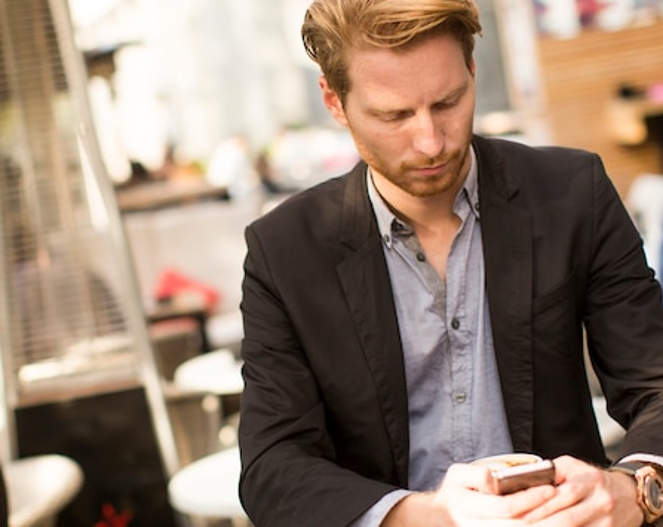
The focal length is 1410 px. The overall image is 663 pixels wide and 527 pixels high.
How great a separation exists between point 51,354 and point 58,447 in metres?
0.32

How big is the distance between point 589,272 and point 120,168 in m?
17.2

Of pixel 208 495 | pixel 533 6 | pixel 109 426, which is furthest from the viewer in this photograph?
pixel 533 6

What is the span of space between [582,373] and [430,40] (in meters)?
0.60

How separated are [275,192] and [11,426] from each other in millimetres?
8983

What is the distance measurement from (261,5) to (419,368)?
20.4 metres

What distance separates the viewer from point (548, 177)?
221 centimetres

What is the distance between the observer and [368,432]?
2.14 m

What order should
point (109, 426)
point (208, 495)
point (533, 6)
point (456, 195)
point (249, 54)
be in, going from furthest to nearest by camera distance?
point (249, 54) → point (533, 6) → point (109, 426) → point (208, 495) → point (456, 195)

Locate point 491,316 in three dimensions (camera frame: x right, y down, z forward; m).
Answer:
(0.24, 0.08, 2.14)

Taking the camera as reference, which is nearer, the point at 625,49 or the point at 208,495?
the point at 208,495

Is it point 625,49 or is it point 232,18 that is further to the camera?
point 232,18

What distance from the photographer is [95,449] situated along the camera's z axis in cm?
470

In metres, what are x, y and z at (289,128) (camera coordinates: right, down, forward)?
(-0.57, -1.84, 19.23)

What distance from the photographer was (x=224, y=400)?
24.6 feet

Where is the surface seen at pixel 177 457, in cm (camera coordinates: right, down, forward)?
(-51, 65, 467)

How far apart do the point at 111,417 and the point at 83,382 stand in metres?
0.15

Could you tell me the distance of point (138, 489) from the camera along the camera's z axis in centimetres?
473

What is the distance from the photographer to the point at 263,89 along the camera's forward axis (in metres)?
22.8

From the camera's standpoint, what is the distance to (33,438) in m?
4.68

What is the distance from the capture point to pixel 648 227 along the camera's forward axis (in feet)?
25.1

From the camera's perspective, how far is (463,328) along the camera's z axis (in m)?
2.16

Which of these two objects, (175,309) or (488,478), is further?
(175,309)
